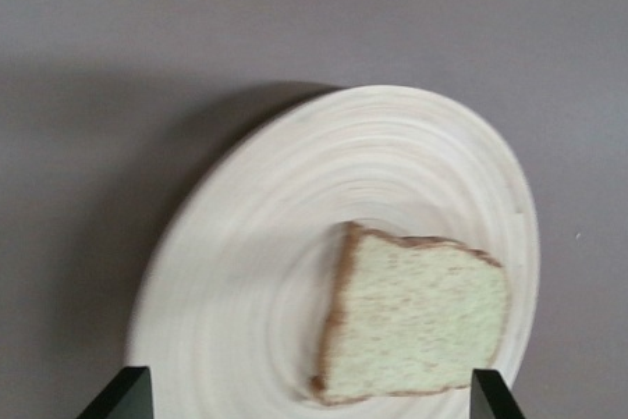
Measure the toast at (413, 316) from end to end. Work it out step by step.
Real size ≈ 11.1 cm
Edges: (401, 395), (427, 238)
Size in pixels = √((427 - 401)² + (395 - 238)²) = 159 px
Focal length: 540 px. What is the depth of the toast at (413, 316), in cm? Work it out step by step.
Depth = focal length × real size / size in pixels = 540 × 11.1 / 159 = 37.7 cm
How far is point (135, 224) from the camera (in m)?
0.287
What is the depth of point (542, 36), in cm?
44.3
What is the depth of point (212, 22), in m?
0.291
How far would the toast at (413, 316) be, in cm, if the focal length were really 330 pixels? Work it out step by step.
Depth = focal length × real size / size in pixels = 330 × 11.1 / 159 = 23.0 cm
